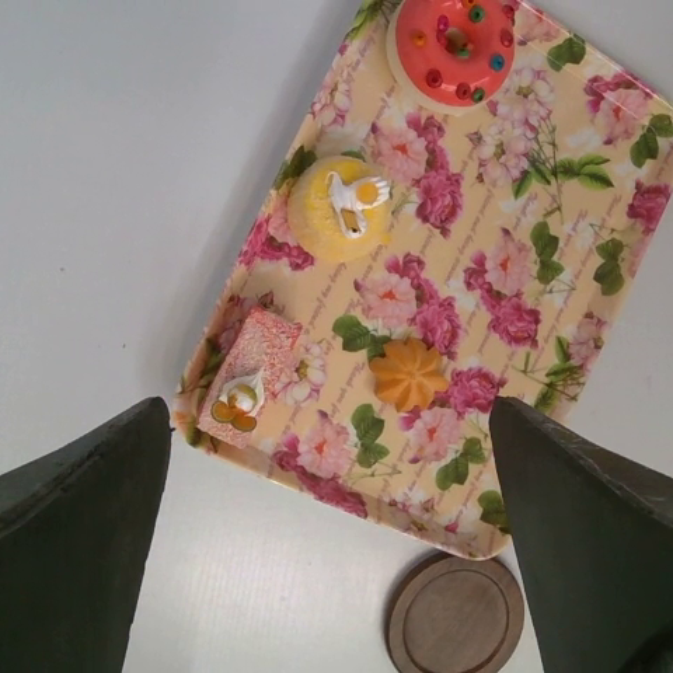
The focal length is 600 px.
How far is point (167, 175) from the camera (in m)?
0.308
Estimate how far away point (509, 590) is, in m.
0.368
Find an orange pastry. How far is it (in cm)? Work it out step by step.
Pixel: (405, 372)
Opposite edges: (400, 339), (416, 409)
Span in the image = sqrt((416 - 400)^2 + (409 - 339)^2) = 72 px
Real span: about 4.0 cm
Depth = focal length * real span / span in the image = 600 * 4.0 / 72 = 33.3 cm
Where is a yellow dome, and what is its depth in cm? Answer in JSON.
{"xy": [340, 208], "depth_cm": 29.4}
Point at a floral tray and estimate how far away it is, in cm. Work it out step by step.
Pixel: (582, 239)
Opposite edges: (273, 183), (604, 337)
Span in the image = sqrt((604 - 273)^2 + (337 - 183)^2) = 365 px
Real span: about 21.3 cm
Depth = focal length * real span / span in the image = 600 * 21.3 / 365 = 35.0 cm
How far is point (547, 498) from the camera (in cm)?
11.1
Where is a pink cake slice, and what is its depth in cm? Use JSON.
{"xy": [247, 377], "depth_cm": 28.7}
